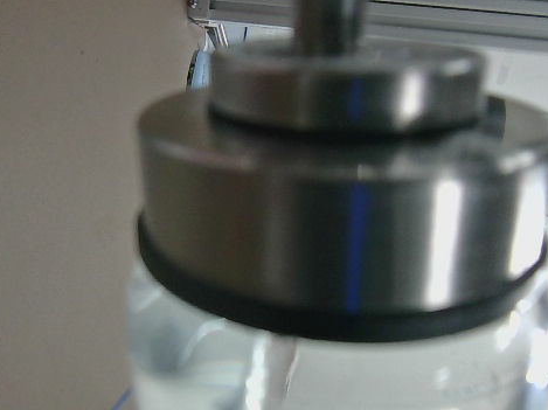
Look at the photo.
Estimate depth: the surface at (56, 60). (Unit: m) 0.339 m
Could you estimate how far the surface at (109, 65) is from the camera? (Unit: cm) 40.7 cm
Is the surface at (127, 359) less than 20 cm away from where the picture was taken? no
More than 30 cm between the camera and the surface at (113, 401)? yes
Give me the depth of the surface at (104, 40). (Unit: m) 0.396 m
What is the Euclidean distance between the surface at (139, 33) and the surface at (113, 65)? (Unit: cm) 5.2 cm
